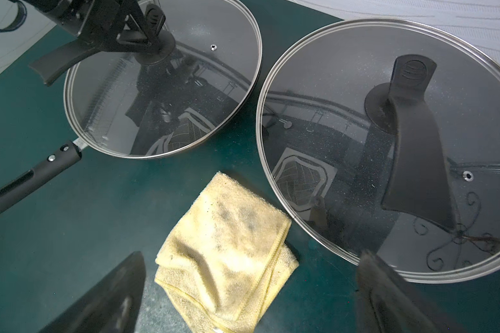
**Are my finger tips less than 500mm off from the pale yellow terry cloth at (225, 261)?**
Yes.

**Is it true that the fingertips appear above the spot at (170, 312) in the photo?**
Yes.

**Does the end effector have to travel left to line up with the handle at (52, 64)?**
Yes.

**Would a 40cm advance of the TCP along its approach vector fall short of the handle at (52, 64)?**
No.

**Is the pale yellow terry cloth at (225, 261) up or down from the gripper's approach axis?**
Down.

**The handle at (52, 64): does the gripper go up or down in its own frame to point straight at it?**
Up.

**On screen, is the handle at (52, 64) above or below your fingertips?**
Above.

